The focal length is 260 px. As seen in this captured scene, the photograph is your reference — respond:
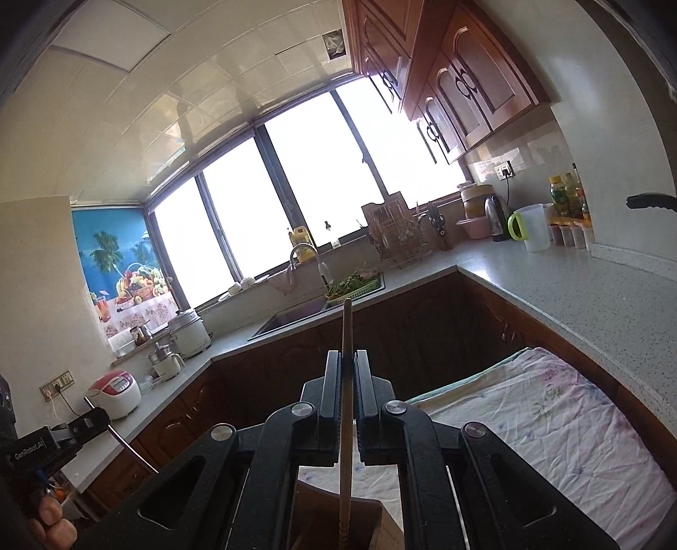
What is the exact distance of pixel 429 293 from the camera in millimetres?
1130

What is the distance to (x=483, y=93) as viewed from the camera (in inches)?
23.89

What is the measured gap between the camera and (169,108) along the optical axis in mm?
1007

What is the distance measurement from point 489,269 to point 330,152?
4.765ft

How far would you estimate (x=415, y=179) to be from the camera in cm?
170.1

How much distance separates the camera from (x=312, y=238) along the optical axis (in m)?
1.795

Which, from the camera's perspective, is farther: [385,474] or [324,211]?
[324,211]

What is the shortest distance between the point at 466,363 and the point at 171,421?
148.6 cm

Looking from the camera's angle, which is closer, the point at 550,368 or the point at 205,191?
the point at 550,368

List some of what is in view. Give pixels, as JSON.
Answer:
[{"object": "holder", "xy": [381, 513]}, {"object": "pale wooden chopstick", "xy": [346, 406]}]

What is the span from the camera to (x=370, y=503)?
0.552ft

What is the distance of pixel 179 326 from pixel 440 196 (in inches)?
81.33

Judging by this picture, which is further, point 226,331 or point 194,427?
point 226,331

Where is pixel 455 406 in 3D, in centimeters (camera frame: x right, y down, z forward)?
(20.2, 21.0, 40.8)

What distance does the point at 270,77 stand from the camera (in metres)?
1.239

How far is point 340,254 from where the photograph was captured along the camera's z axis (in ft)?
5.513

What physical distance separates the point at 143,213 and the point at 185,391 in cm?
185.3

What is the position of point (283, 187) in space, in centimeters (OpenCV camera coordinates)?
(-45.5, -77.3, 182.2)
